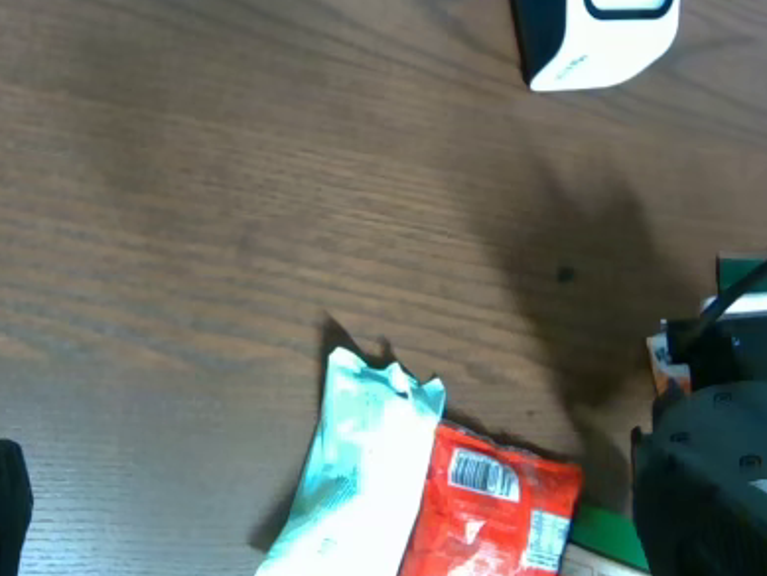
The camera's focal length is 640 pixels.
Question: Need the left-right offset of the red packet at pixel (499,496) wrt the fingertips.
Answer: right: 3.9 in

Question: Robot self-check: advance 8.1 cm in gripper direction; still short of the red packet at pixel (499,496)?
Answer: yes

